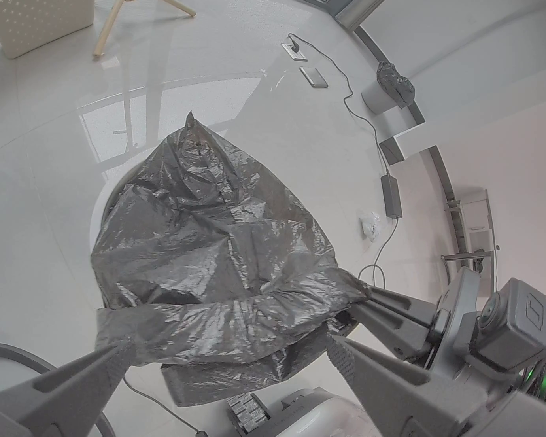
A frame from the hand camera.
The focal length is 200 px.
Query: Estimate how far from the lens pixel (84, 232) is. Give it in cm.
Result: Roughly 31.2 centimeters.
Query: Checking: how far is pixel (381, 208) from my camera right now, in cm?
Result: Roughly 93.3 centimeters.
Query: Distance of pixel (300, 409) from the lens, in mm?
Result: Roughly 301 millimeters.
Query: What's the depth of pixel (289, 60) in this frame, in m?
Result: Roughly 0.829 meters.
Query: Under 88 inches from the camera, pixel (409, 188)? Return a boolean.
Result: True
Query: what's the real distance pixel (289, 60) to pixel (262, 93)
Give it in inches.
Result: Roughly 13.5 inches.
